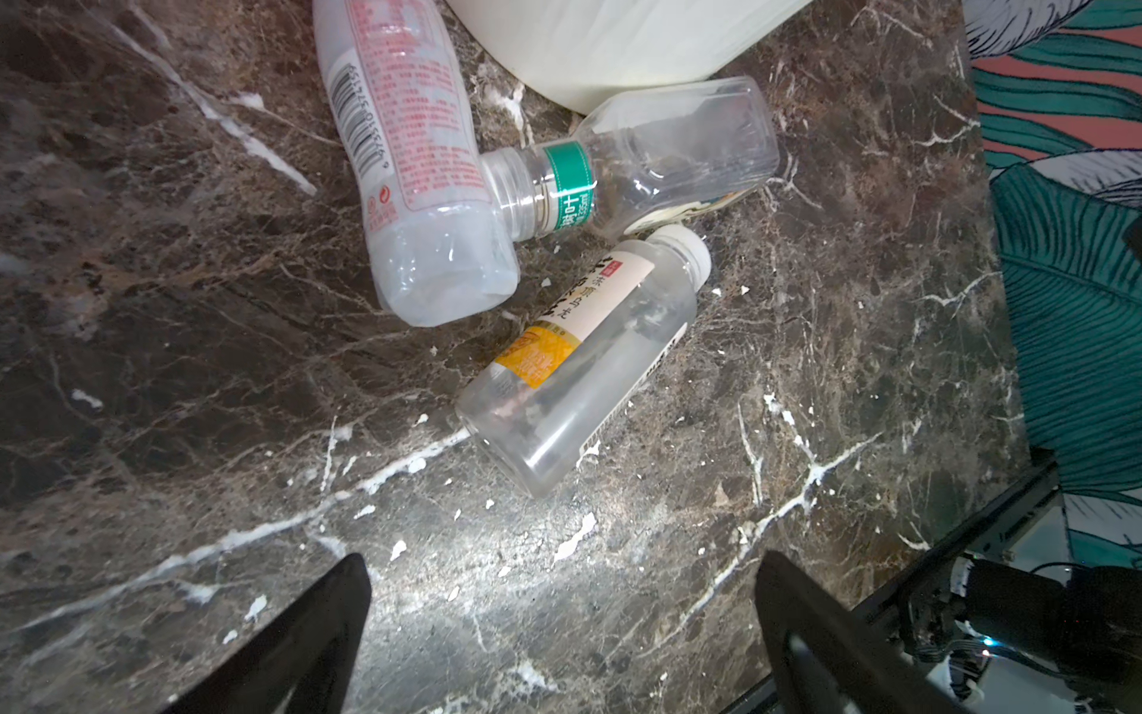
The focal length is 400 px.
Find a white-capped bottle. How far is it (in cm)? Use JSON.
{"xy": [545, 395], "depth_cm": 16.2}
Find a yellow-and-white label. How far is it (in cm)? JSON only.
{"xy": [545, 345], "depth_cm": 17.2}
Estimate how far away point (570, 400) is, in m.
0.166
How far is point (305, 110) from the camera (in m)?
0.181
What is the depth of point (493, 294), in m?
0.157
